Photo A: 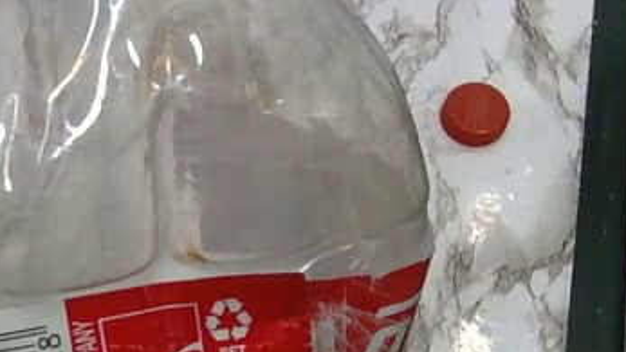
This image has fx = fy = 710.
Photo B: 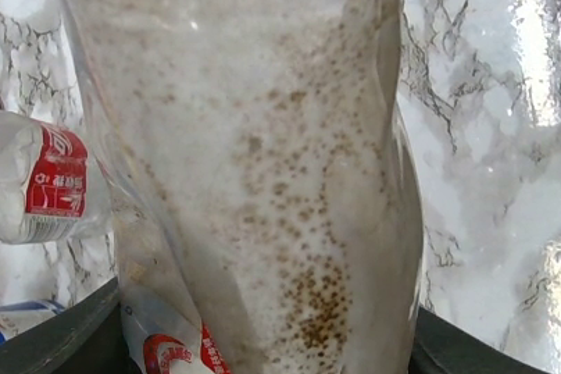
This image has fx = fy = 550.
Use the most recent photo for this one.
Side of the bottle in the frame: left.
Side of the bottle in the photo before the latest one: left.
